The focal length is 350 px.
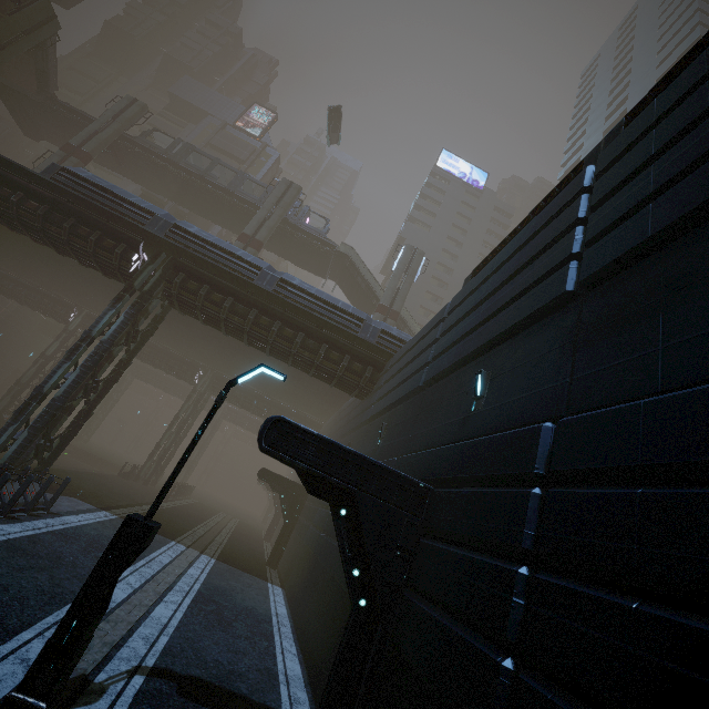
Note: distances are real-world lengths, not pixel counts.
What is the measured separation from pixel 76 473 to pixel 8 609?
67.7ft

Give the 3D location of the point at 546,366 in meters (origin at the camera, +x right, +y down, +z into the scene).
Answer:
(3.20, 0.19, 5.90)

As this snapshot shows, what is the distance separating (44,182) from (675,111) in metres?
23.6

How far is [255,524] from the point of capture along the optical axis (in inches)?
1702

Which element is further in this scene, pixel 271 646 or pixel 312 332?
pixel 312 332

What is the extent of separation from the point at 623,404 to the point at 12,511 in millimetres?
16140

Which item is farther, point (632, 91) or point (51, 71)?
point (632, 91)

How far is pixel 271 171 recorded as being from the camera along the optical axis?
5544cm

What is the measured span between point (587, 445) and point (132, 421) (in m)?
78.3

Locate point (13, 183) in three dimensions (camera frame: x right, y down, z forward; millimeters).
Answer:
(-16606, -8344, 17281)

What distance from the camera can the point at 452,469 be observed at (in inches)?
268

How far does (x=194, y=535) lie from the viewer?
20.6 m

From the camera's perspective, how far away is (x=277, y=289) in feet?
60.3

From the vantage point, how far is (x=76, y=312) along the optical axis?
35.5m

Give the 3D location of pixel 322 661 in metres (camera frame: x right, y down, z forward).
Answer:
(-0.79, 7.69, 8.87)

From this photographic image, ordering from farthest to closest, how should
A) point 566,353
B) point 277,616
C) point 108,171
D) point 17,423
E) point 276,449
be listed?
point 108,171, point 17,423, point 277,616, point 276,449, point 566,353

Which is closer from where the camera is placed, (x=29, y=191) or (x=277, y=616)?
(x=277, y=616)

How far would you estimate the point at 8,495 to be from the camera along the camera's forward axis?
11172 mm

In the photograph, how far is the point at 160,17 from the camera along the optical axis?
70.6 m

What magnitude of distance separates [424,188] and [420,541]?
63.9 m

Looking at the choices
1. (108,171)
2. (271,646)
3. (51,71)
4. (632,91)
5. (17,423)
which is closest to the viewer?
(271,646)

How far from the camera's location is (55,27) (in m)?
30.3

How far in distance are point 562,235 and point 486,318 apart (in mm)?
2403
